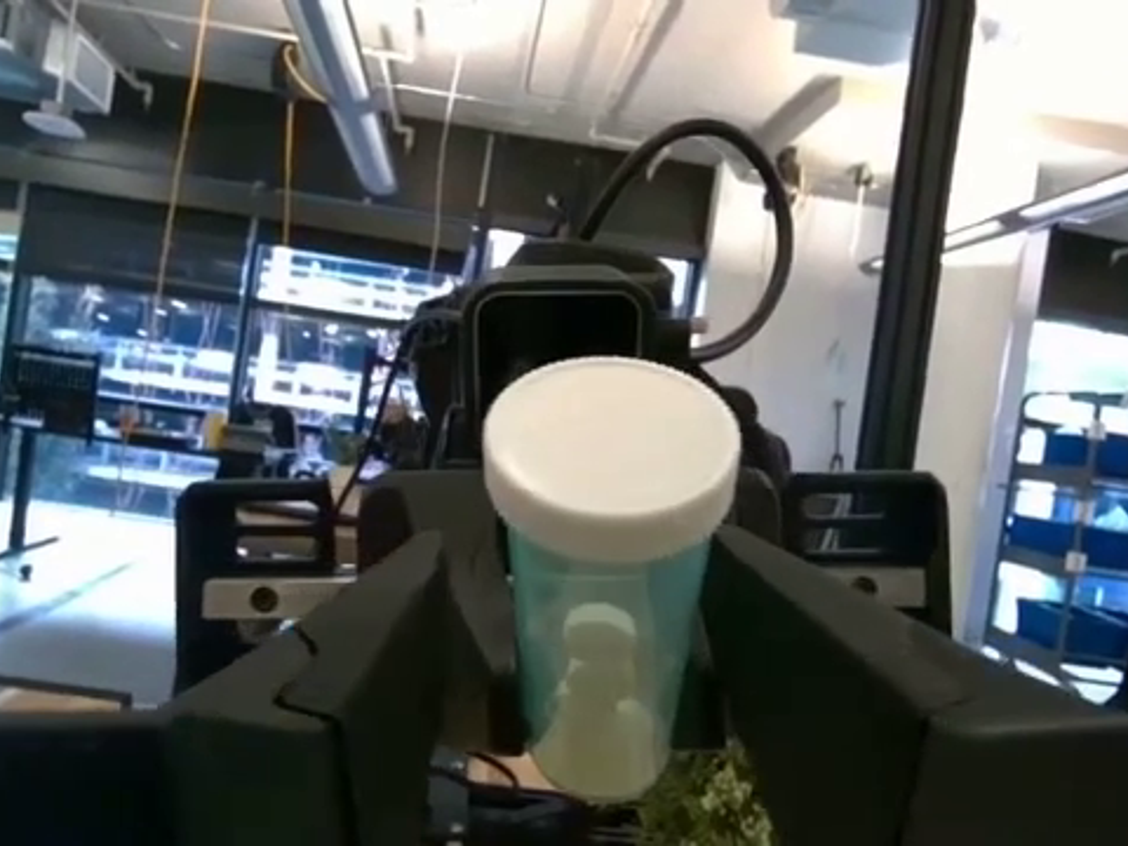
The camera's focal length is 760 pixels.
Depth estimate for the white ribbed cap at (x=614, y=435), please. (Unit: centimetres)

Depth: 8 centimetres.

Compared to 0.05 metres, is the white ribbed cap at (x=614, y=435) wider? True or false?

False

